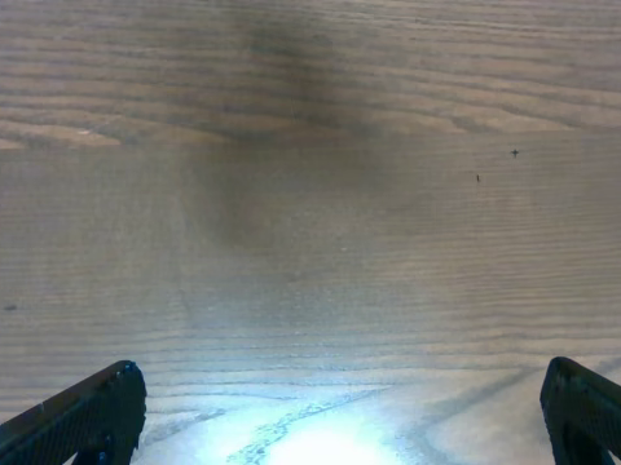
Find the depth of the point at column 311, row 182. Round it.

30 cm

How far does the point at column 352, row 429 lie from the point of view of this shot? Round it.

28 cm

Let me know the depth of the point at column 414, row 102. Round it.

32 cm

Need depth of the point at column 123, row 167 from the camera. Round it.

29 cm

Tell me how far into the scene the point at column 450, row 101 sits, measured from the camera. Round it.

32 cm

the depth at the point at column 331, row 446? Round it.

28 cm

